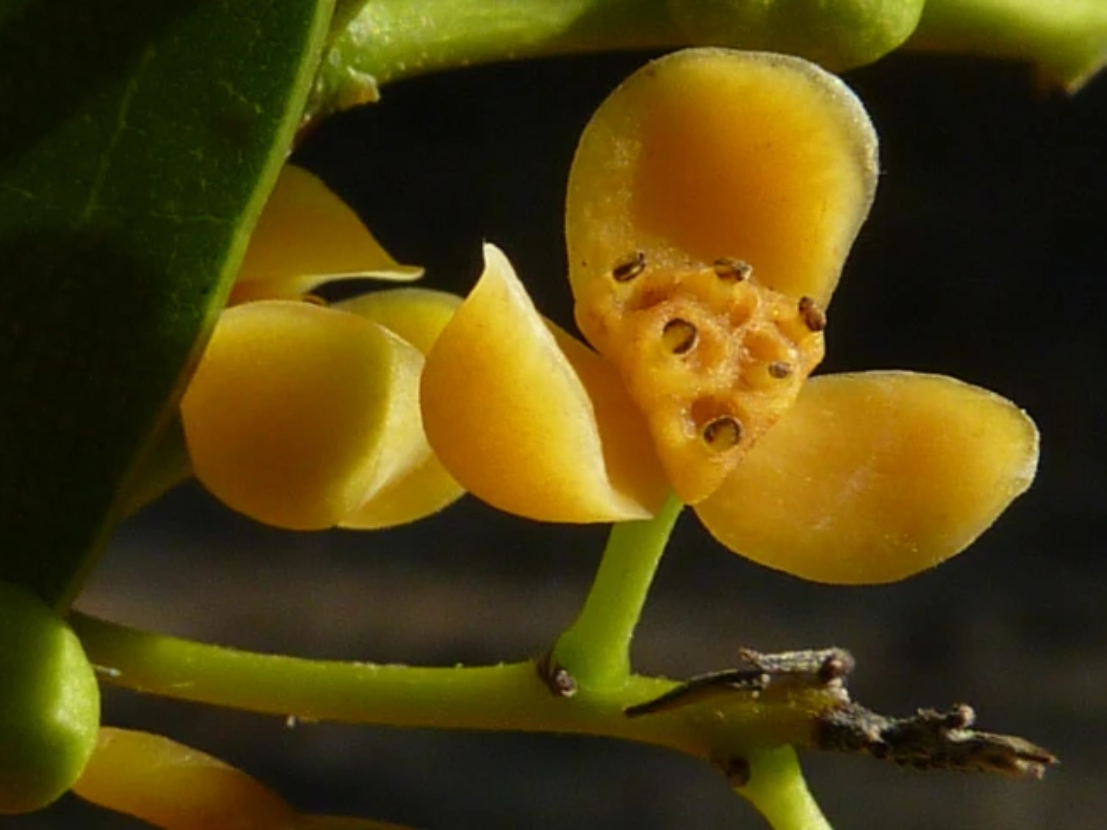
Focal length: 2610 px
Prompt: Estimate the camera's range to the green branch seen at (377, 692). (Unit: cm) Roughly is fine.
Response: I'd estimate 5 cm.

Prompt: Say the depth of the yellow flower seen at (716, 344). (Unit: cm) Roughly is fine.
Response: About 5 cm from the camera.

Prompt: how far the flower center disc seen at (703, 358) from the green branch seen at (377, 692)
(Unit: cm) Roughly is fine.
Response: About 1 cm apart.

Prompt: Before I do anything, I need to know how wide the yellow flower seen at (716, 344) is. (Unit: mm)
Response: 10 mm wide.

